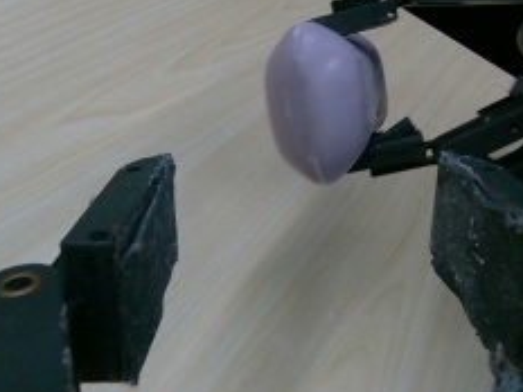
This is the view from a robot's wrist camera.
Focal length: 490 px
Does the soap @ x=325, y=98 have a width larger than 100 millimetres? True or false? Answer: false
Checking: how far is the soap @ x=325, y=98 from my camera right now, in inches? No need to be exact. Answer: 6
